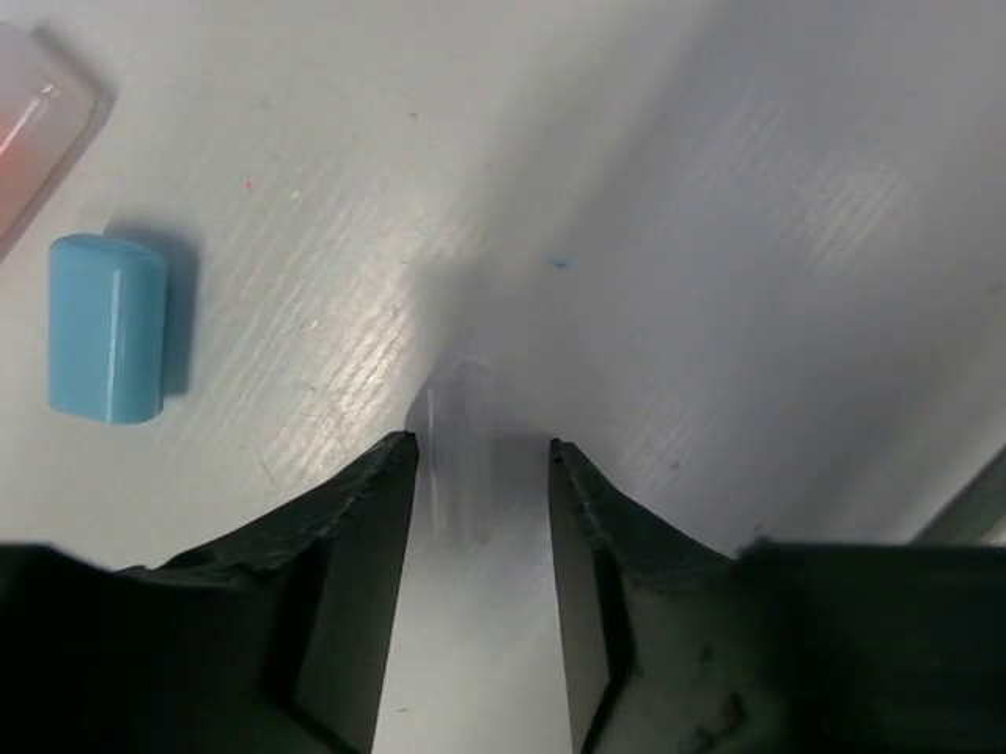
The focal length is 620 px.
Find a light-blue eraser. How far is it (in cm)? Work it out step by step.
Position in the image: (107, 327)
Endpoints: (108, 237), (108, 421)
Apparent size = 421 - 237 = 184 px
Physical size: about 4.0 cm
Depth = focal length * physical size / apparent size = 620 * 4.0 / 184 = 13.5 cm
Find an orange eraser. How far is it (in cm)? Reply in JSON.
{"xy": [40, 134], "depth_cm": 13.1}
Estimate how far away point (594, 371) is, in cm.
14.6
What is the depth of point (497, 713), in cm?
17.3
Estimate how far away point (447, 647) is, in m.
0.168
